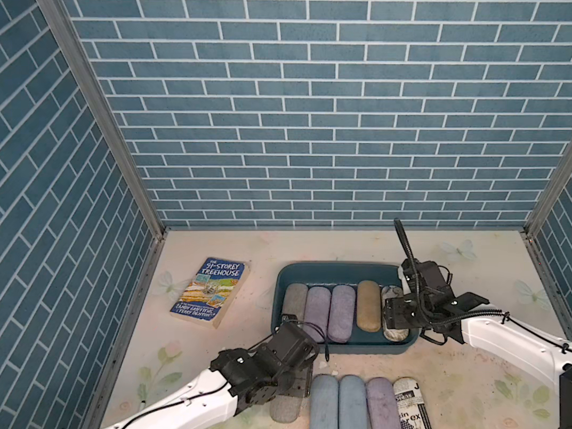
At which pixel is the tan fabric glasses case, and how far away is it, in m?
(368, 291), 1.053 m
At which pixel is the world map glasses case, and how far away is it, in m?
(394, 334), 0.966 m
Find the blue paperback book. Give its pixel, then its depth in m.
(209, 294), 1.043 m
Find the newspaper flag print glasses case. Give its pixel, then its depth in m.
(415, 424), 0.826 m
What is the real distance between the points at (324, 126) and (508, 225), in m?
0.70
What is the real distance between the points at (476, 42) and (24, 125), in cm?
91.6
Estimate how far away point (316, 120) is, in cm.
98.4
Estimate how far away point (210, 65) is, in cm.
88.0
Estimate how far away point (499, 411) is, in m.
0.89
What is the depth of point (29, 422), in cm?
73.3
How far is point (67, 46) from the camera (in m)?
0.82
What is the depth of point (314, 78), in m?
0.91
